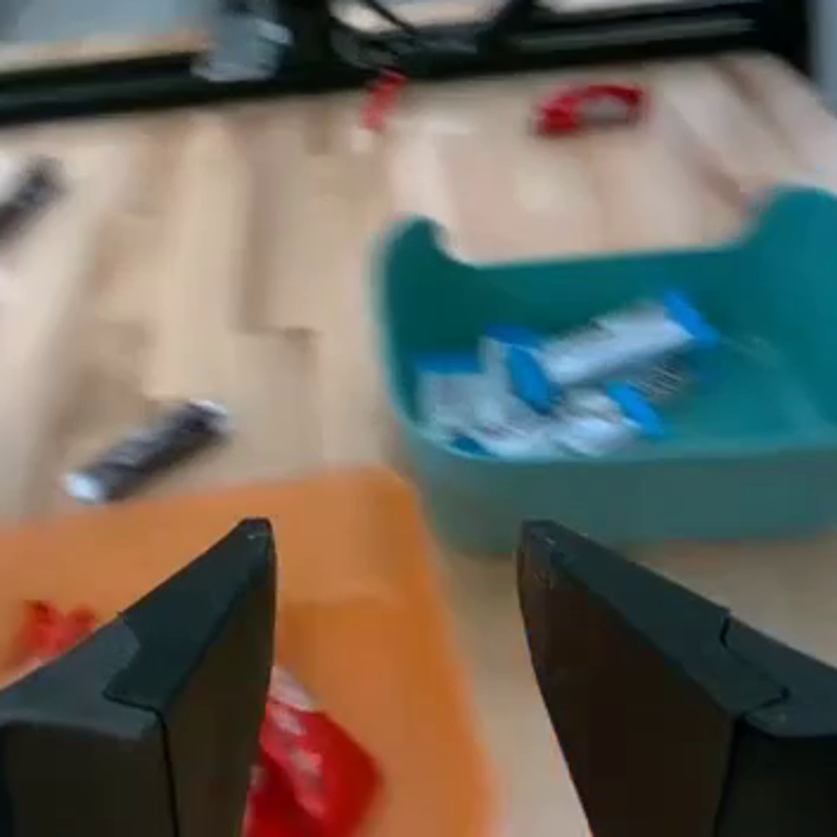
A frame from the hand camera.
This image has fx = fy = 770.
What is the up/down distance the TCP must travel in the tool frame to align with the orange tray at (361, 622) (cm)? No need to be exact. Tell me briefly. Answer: Target offset 12 centimetres down.
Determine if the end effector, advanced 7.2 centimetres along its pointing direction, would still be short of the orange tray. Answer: yes
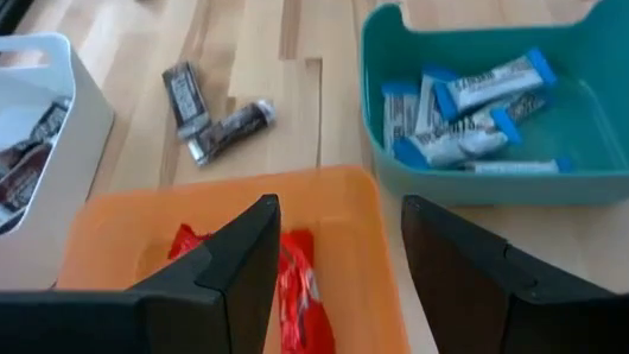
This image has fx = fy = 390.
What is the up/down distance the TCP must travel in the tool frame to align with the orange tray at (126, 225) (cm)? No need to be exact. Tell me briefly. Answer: Target offset 8 centimetres down.
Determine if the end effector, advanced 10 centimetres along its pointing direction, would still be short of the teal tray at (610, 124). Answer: yes
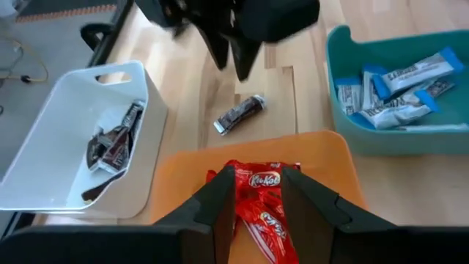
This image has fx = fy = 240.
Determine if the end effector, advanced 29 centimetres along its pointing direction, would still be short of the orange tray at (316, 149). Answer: no
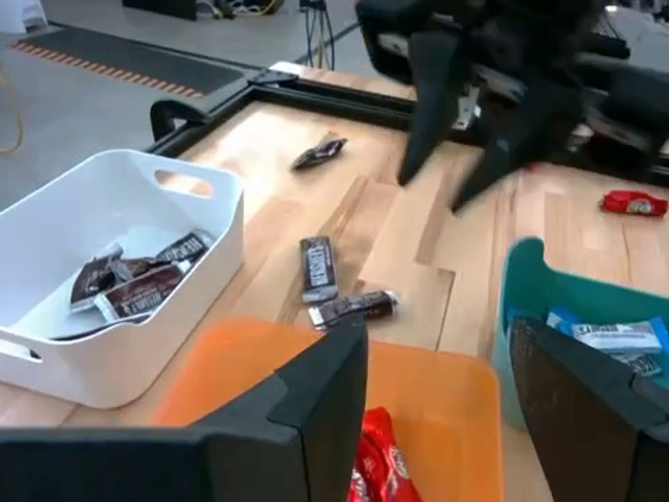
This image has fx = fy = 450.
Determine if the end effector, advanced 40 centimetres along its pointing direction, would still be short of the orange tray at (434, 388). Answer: no
